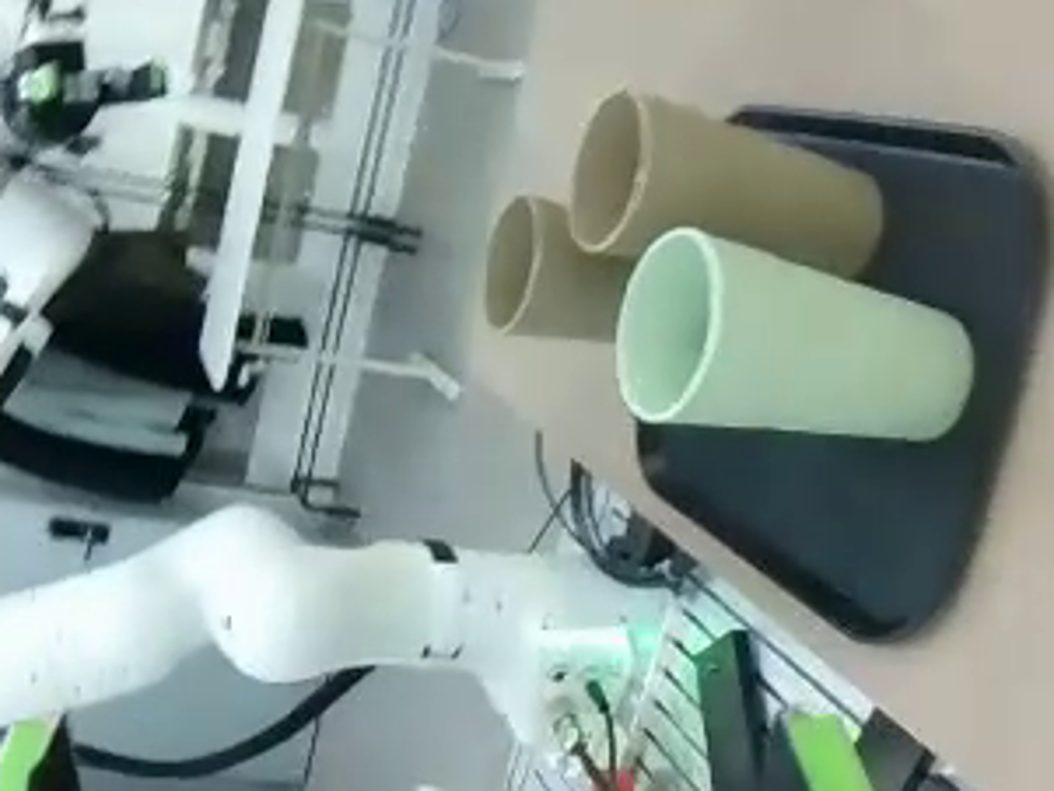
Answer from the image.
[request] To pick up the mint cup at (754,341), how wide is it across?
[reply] 73 mm
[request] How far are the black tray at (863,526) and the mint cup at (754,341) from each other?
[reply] 180 mm
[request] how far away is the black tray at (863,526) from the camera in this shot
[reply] 628 mm
